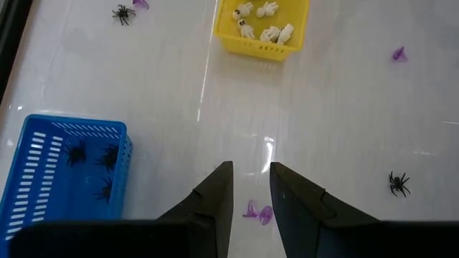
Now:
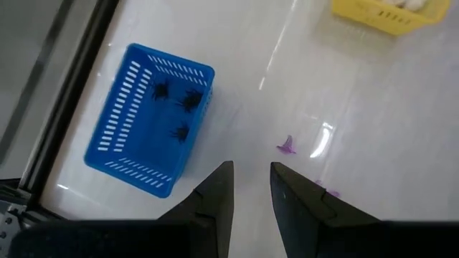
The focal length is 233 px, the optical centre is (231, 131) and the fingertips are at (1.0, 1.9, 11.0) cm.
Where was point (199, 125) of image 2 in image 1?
[124, 179]
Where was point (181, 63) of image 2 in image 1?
[91, 124]
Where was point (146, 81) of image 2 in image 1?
[57, 148]
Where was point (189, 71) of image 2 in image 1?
[101, 129]
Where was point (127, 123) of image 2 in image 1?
[42, 199]
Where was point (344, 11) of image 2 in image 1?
[236, 48]
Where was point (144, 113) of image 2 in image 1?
[61, 181]
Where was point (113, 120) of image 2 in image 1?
[22, 199]
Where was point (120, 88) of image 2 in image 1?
[25, 164]
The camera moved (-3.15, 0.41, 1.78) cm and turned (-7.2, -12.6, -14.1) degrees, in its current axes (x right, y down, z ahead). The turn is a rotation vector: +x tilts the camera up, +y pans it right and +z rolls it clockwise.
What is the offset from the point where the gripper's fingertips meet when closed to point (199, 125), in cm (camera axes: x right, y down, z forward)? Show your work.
Same point in image 1: (124, 179)
Lens distortion: small
With the camera's turn undone = (124, 179) rotated by (7.2, 12.6, 14.1) degrees = (177, 128)
Shift in x = 177 - 199 = -22 px
Pixels from centre = 177 - 231 = -54 px
Depth = (focal length * move right - pixels from centre * move ahead) / shift = (233 * (-3.15) - (-54) * 1.78) / (-22) = (-733.95 - (-96.12)) / (-22) = -637.83 / (-22) = 29.0 cm
Right of the camera = (x - centre x) * depth / focal length = (199 - 231) * 29.0 / 233 = -4.0 cm
Down from the camera = (y - centre y) * depth / focal length = (125 - 131) * 29.0 / 233 = -0.7 cm
From the fingertips = (right, down, depth) - fingertips = (-4.0, -0.7, 29.0) - (1.0, 1.9, 11.0) = (-5.0, -2.6, 18.0) cm
If I closed now, would that point be between the fingertips? no
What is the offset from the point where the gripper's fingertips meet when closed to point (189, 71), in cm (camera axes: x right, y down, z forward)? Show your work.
Same point in image 1: (101, 129)
Lens distortion: small
With the camera's turn undone = (101, 129) rotated by (7.2, 12.6, 14.1) degrees = (167, 78)
Shift in x = 167 - 189 = -22 px
Pixels from centre = 167 - 231 = -64 px
Depth = (focal length * move right - pixels from centre * move ahead) / shift = (233 * (-3.15) - (-64) * 1.78) / (-22) = (-733.95 - (-113.92)) / (-22) = -620.03 / (-22) = 28.2 cm
Right of the camera = (x - centre x) * depth / focal length = (189 - 231) * 28.2 / 233 = -5.1 cm
Down from the camera = (y - centre y) * depth / focal length = (71 - 131) * 28.2 / 233 = -7.3 cm
From the fingertips = (right, down, depth) - fingertips = (-5.1, -7.3, 28.2) - (1.0, 1.9, 11.0) = (-6.1, -9.2, 17.2) cm
If I closed now, would that point be between the fingertips? no
